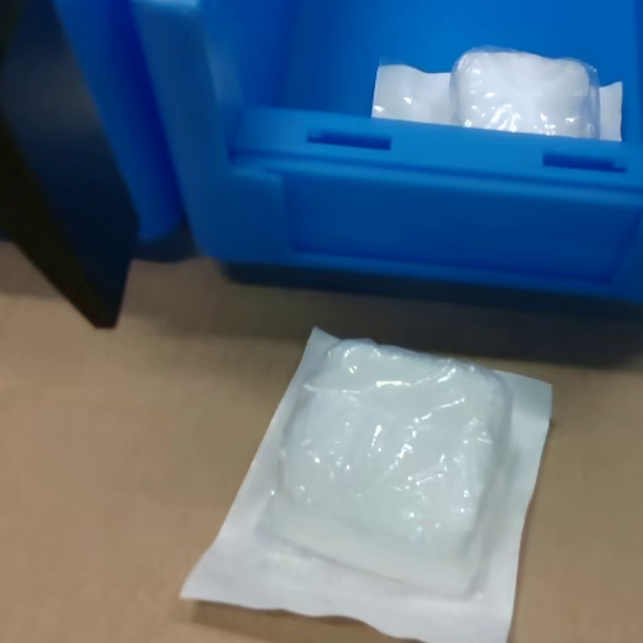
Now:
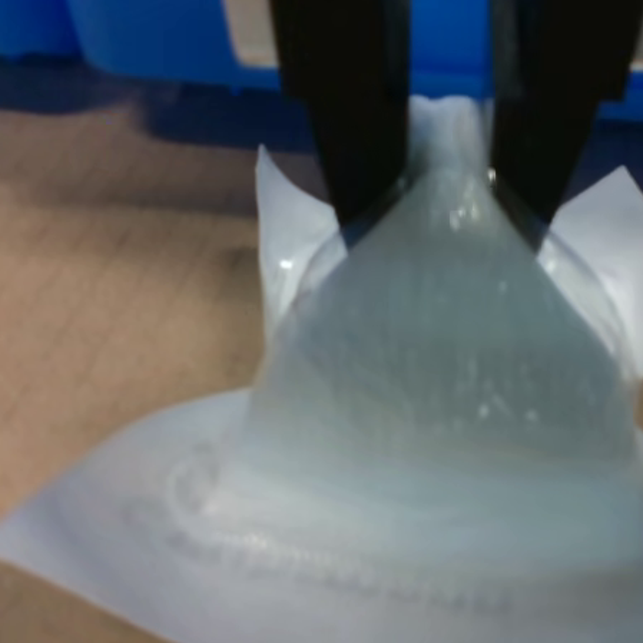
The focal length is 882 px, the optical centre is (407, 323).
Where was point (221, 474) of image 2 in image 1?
[301, 522]
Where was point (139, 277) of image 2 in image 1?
[236, 387]
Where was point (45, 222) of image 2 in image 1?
[177, 349]
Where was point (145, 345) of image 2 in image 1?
[245, 433]
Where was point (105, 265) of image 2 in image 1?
[216, 380]
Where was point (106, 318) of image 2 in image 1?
[222, 416]
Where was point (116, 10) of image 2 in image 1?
[220, 233]
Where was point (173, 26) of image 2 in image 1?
[253, 240]
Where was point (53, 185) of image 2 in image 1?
[177, 321]
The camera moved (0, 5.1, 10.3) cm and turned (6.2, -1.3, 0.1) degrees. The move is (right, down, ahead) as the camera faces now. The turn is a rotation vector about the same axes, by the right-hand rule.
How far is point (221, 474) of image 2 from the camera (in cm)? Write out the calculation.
Match in image 1: (301, 522)
Lens distortion: small
With the camera's turn undone = (301, 522) rotated by (-6.2, 1.3, -0.1) degrees = (319, 625)
Parallax in y = 625 - 474 = 151 px
Pixels from centre = 625 - 323 = 302 px
Depth = (focal length * move down - pixels from centre * move ahead) / parallax = (882 * 5.1 - 302 * 10.3) / 151 = (4498.2 - 3110.6) / 151 = 1387.6 / 151 = 9.2 cm
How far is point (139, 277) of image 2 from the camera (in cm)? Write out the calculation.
Match in image 1: (236, 387)
Lens distortion: small
With the camera's turn undone = (236, 387) rotated by (-6.2, 1.3, -0.1) degrees = (255, 484)
Parallax in y = 484 - 277 = 207 px
Pixels from centre = 484 - 323 = 161 px
Depth = (focal length * move down - pixels from centre * move ahead) / parallax = (882 * 5.1 - 161 * 10.3) / 207 = (4498.2 - 1658.3) / 207 = 2839.9 / 207 = 13.7 cm
